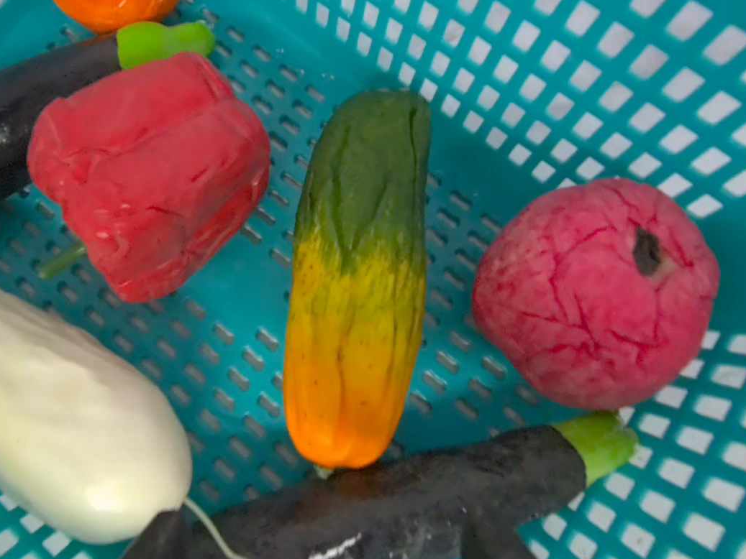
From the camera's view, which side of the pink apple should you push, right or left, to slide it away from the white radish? left
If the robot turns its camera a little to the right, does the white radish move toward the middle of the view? no
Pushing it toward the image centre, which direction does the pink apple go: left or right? left
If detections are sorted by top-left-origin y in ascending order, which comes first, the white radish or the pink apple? the pink apple
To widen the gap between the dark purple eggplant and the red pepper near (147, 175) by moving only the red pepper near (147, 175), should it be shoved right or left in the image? left
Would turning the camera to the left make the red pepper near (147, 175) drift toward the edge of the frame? no
